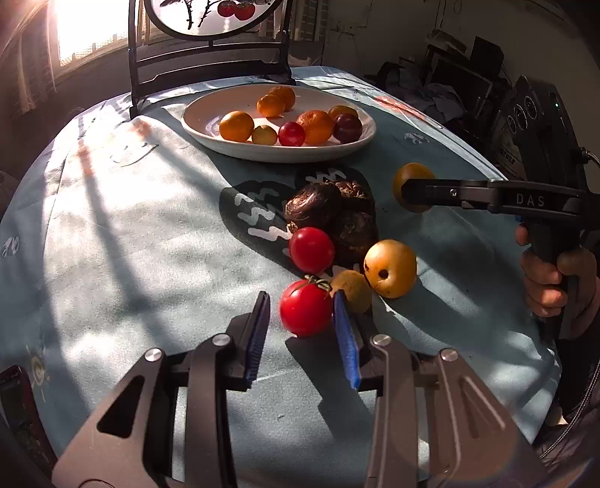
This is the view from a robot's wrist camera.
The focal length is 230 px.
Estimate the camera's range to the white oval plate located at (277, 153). 19.3cm, roughly.
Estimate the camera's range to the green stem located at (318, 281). 12.6cm, roughly.
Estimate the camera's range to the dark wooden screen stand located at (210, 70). 37.7cm, roughly.
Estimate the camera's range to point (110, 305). 11.5cm, roughly.
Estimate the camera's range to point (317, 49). 91.9cm, roughly.
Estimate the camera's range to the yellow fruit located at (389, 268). 13.4cm, roughly.
